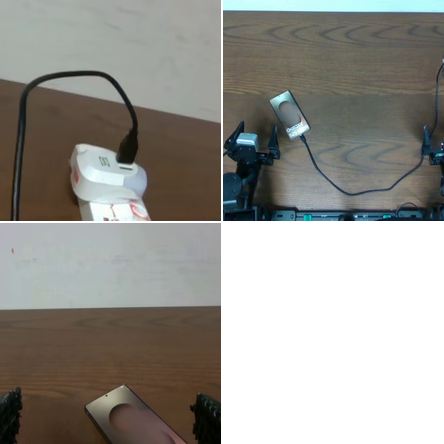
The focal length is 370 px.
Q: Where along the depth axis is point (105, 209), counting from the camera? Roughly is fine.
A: Close to 355 millimetres.
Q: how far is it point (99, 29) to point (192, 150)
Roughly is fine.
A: Roughly 236 millimetres in a straight line.
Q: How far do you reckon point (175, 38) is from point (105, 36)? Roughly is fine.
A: Close to 116 millimetres.
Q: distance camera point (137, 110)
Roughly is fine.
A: It's 657 millimetres away.
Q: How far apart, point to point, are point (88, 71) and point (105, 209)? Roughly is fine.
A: About 309 millimetres.
